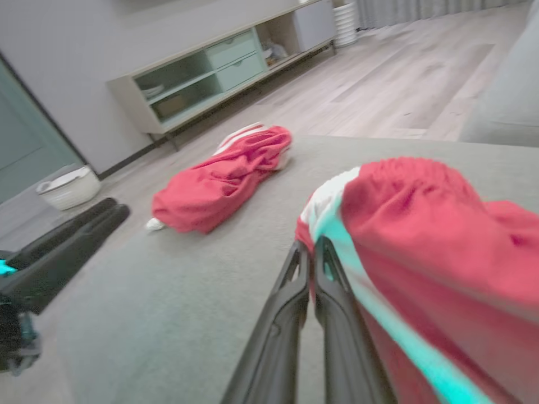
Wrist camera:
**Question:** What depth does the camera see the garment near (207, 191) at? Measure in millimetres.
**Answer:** Somewhere near 341 mm.

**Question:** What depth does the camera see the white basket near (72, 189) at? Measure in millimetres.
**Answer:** Somewhere near 1686 mm.

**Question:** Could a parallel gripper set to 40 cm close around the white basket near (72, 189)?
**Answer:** yes

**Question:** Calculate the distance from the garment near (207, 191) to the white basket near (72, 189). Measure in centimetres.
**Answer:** I get 191.0 cm.

